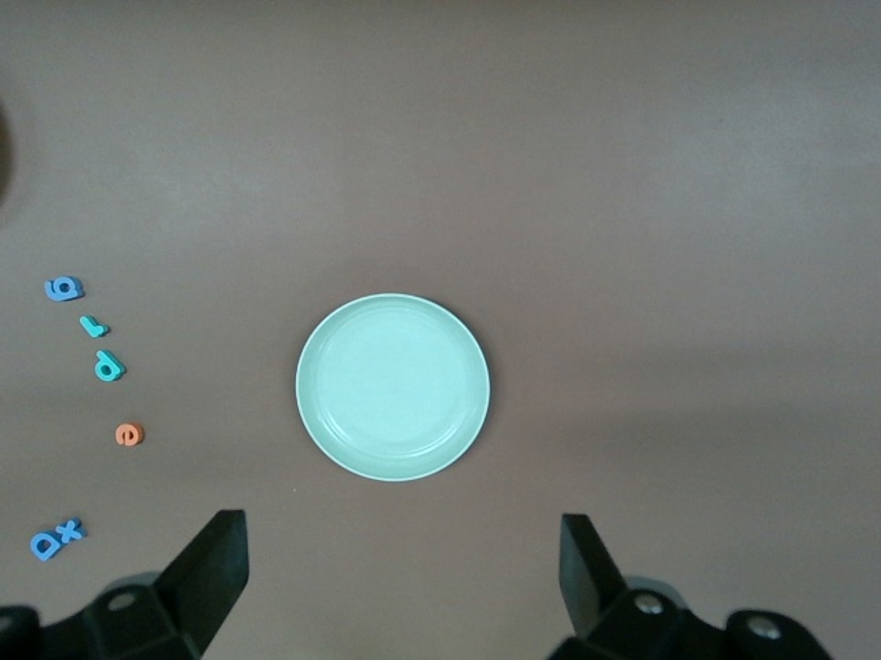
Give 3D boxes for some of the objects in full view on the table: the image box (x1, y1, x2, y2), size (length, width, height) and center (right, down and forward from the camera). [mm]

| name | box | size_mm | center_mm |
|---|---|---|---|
| mint green plate | [296, 294, 490, 481] | [194, 193, 19] | [-49, 62, 560] |

